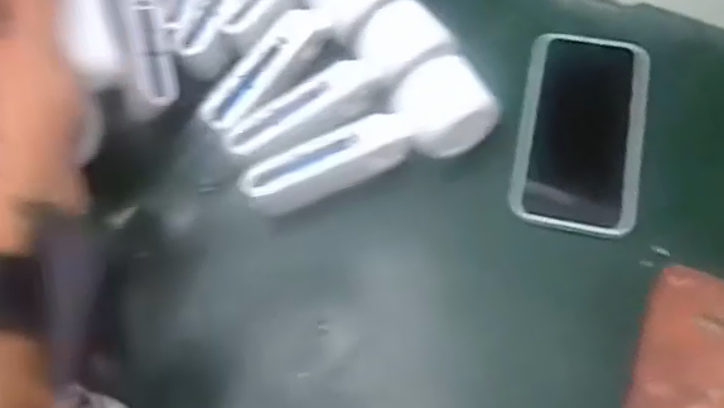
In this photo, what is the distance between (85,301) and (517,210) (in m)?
0.260

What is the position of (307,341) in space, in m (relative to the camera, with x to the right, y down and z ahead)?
(-0.033, 0.083, 0.442)

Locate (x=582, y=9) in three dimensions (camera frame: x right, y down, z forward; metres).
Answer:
(0.162, -0.143, 0.505)

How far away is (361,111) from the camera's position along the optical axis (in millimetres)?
462

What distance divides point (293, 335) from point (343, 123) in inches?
5.40

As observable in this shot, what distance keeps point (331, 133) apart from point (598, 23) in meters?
0.216

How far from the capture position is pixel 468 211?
45.8 cm

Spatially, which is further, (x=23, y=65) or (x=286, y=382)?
(x=286, y=382)

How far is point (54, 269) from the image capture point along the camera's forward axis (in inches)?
12.63

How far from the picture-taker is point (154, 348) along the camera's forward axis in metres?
0.443

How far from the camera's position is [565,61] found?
49.6 centimetres

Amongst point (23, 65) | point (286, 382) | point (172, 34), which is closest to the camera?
point (23, 65)

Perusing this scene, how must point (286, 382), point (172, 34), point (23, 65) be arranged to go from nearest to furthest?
1. point (23, 65)
2. point (286, 382)
3. point (172, 34)

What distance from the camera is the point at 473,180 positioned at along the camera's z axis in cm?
46.5

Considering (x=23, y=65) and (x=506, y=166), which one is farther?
(x=506, y=166)

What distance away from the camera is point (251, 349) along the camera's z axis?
443 mm

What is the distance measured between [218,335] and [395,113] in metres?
0.179

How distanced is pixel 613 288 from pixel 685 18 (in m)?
0.214

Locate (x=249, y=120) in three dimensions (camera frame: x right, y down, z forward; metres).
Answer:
(-0.074, -0.056, 0.463)

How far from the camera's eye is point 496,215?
45.2 centimetres

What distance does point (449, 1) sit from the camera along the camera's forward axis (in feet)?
1.715

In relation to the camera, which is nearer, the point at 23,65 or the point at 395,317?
the point at 23,65

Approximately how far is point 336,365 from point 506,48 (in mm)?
250
